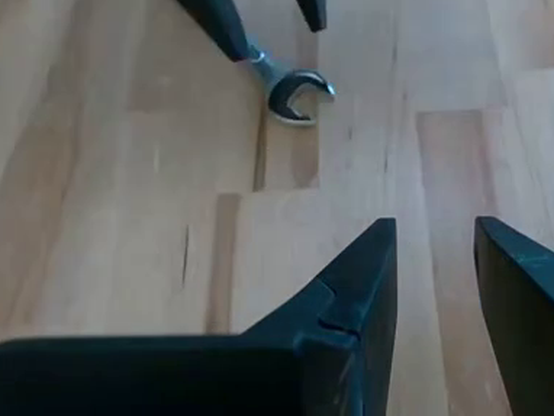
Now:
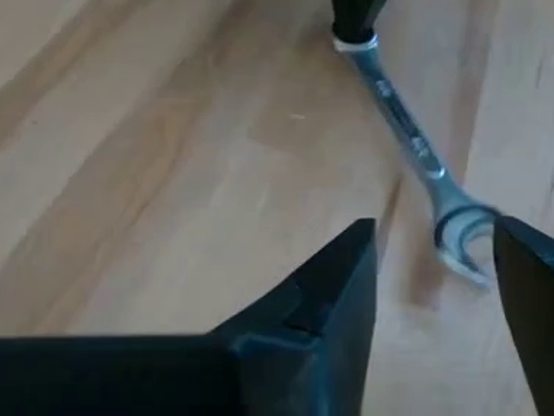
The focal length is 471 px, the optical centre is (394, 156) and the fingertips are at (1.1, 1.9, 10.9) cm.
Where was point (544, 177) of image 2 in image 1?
[386, 53]
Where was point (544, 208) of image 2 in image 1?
[390, 79]
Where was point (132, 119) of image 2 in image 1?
[27, 133]
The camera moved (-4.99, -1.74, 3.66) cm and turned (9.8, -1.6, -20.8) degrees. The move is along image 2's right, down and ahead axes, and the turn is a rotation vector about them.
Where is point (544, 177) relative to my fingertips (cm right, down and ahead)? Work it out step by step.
Same point in image 1: (386, 53)
Lens distortion: small
Without the rotation = (386, 53) rotated by (-9.8, 1.6, 20.8) degrees = (421, 139)
Disparity in x = 421 - 544 = -123 px
Pixels from centre = 421 - 394 = 27 px
Depth = (focal length × move right - pixels from centre × move ahead) / disparity = (471 × (-4.99) - 27 × 3.66) / (-123) = (-2350.29 - 98.82) / (-123) = -2449.11 / (-123) = 19.9 cm
Right of the camera = (x - centre x) × depth / focal length = (544 - 394) × 19.9 / 471 = 6.3 cm
Down from the camera = (y - centre y) × depth / focal length = (177 - 156) × 19.9 / 471 = 0.9 cm
From the fingertips = (right, down, depth) - fingertips = (6.3, 0.9, 19.9) - (1.1, 1.9, 10.9) = (5.2, -1.0, 9.0) cm
If I closed now, would that point be between the fingertips? no
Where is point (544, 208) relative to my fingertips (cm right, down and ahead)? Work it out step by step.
Same point in image 1: (390, 79)
Lens distortion: small
Without the rotation = (390, 79) rotated by (-9.8, 1.6, 20.8) degrees = (416, 164)
Disparity in x = 416 - 544 = -128 px
Pixels from centre = 416 - 394 = 22 px
Depth = (focal length × move right - pixels from centre × move ahead) / disparity = (471 × (-4.99) - 22 × 3.66) / (-128) = (-2350.29 - 80.52) / (-128) = -2430.81 / (-128) = 19.0 cm
Right of the camera = (x - centre x) × depth / focal length = (544 - 394) × 19.0 / 471 = 6.1 cm
Down from the camera = (y - centre y) × depth / focal length = (208 - 156) × 19.0 / 471 = 2.1 cm
From the fingertips = (right, down, depth) - fingertips = (6.1, 2.1, 19.0) - (1.1, 1.9, 10.9) = (5.0, 0.2, 8.1) cm
If I closed now, would that point be between the fingertips? no
